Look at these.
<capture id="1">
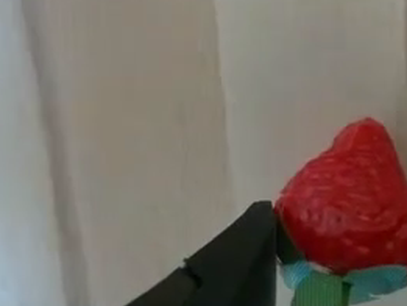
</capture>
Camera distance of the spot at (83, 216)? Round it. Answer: around 0.15 metres
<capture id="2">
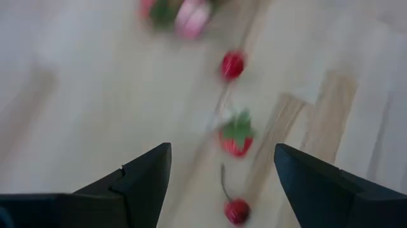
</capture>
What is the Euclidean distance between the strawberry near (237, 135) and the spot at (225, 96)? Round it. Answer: around 0.05 metres
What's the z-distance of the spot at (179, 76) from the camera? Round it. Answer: around 0.20 metres
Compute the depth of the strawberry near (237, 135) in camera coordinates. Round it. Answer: around 0.18 metres
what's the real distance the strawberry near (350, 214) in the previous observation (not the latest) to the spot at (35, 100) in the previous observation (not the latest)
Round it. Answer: around 0.09 metres
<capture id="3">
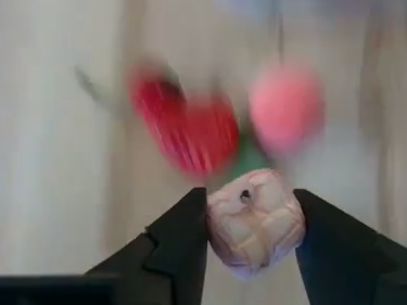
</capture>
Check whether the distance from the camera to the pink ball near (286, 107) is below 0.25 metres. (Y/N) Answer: Y
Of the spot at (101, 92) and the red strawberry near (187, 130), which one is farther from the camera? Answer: the spot at (101, 92)
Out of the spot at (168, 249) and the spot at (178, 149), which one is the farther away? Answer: the spot at (178, 149)
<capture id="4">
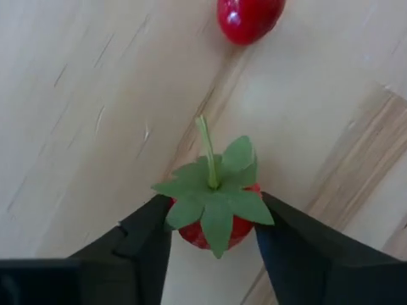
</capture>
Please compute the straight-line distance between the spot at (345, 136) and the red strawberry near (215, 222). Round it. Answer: around 0.07 metres
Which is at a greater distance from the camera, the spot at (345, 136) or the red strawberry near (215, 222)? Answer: the spot at (345, 136)
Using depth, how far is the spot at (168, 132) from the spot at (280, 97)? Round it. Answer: around 0.05 metres
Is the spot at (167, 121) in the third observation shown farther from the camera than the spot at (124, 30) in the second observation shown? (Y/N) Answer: N
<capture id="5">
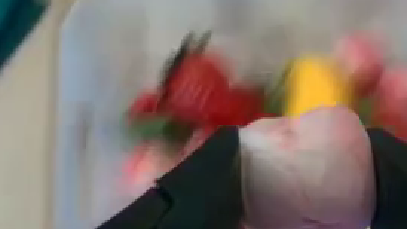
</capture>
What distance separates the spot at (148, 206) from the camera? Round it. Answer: around 0.07 metres
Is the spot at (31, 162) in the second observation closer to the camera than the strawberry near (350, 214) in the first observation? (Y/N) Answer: N
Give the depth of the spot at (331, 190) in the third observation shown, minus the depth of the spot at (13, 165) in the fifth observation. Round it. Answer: -0.12 metres
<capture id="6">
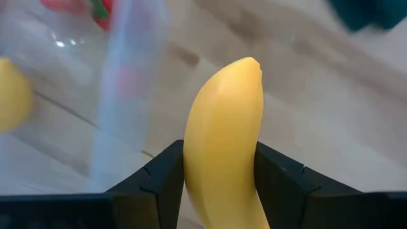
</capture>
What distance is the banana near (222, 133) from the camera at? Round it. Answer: around 0.09 metres
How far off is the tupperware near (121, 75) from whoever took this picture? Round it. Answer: around 0.16 metres
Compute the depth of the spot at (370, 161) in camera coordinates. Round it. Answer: around 0.16 metres
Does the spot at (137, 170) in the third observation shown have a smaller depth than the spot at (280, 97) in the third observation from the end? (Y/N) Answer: N
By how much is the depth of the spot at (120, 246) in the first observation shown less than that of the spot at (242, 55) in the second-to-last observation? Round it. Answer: 0.13 metres
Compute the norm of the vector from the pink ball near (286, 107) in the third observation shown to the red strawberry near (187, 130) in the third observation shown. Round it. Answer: around 0.04 metres
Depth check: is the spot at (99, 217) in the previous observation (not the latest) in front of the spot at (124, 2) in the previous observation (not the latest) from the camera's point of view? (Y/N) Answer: Y
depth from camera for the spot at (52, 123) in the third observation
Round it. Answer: around 0.17 metres
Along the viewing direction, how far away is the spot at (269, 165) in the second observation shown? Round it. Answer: around 0.21 metres
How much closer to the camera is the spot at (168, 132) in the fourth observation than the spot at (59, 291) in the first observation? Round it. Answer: 0.05 metres
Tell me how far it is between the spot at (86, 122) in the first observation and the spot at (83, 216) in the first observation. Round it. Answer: around 0.03 metres
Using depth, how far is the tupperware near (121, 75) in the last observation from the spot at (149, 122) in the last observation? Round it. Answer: around 0.04 metres
